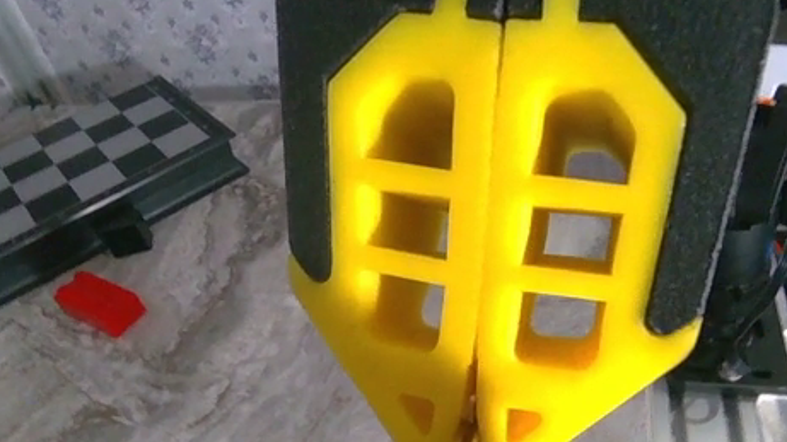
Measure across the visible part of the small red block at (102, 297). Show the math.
Real size: about 3.4 cm
Opposite edges: (90, 324), (110, 282)
Apparent size = sqrt((110 - 90)^2 + (324 - 282)^2) = 47 px
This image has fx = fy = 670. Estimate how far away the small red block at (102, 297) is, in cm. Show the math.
Distance = focal length * real size / apparent size = 670 * 3.4 / 47 = 48.5 cm
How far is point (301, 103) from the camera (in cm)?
7.9
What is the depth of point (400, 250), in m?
0.084
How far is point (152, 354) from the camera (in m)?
0.475
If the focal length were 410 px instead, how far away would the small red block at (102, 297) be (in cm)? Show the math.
Distance = focal length * real size / apparent size = 410 * 3.4 / 47 = 29.7 cm
